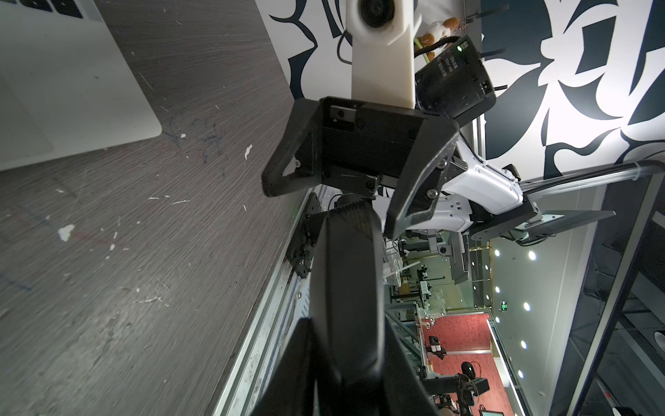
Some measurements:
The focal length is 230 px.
- required lateral move for the silver laptop at x=74, y=106: left
- end effector approach offset of the silver laptop at x=74, y=106 (inches): 4.7
